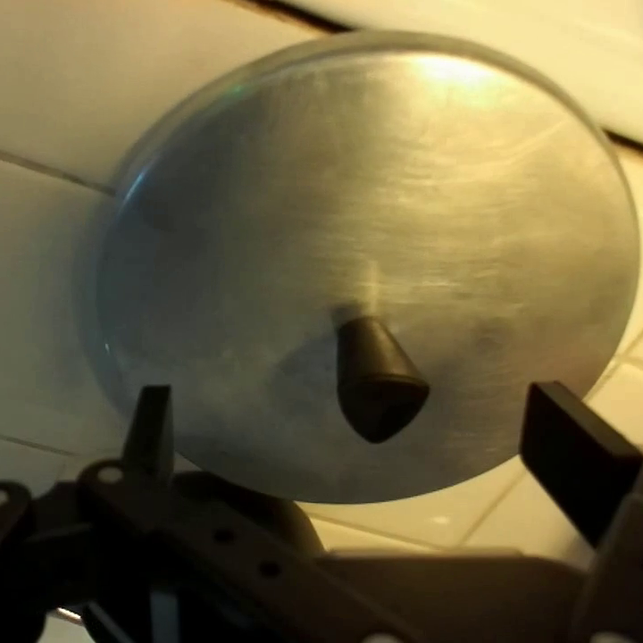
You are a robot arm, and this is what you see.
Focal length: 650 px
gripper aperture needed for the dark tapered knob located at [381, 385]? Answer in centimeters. 2
